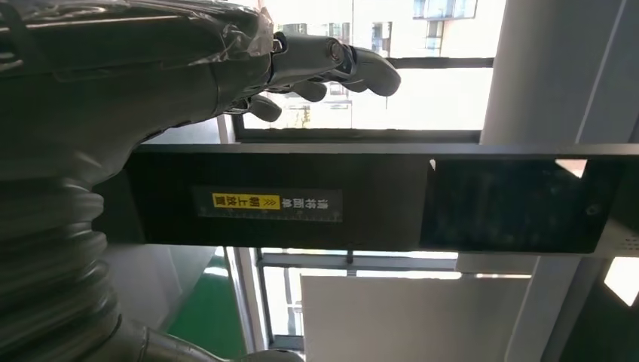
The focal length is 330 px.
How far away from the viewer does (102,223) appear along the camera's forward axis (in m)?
0.367
